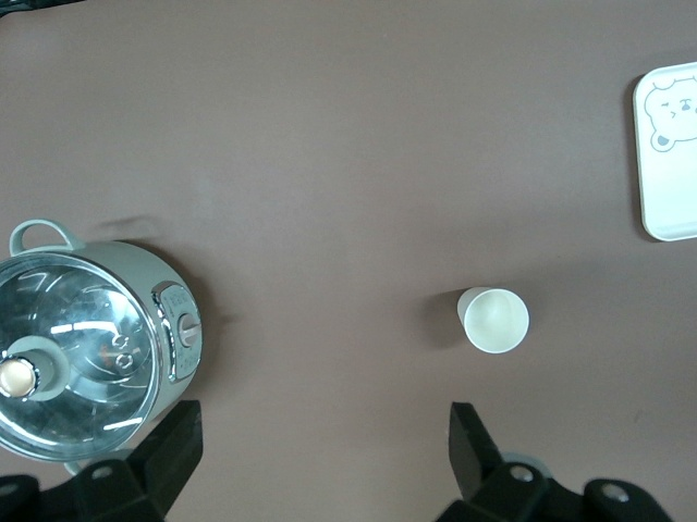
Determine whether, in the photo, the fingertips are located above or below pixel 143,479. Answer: Above
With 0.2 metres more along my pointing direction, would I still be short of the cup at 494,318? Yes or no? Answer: Yes
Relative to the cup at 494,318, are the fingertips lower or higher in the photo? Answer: Lower
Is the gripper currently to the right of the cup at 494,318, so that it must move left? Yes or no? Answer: No
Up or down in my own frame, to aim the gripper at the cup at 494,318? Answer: Down
